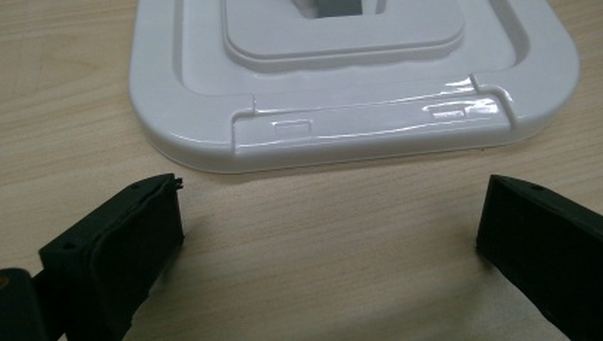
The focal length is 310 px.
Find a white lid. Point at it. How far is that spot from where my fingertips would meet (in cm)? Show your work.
Where the fingertips would meet: at (327, 191), depth ≈ 11.4 cm
White lid: at (342, 78), depth ≈ 11.8 cm
Forward = object depth - fingertip depth = 11.8 - 11.4 = 0.4 cm
Right of the fingertips ≈ 0.6 cm
Down from the fingertips ≈ -4.3 cm
Distance = √(forward² + right² + down²) = √(0.4² + 0.6² + (-4.3)²) = 4.4 cm
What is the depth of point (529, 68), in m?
0.111
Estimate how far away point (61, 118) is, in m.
0.118
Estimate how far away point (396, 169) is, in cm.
10.8
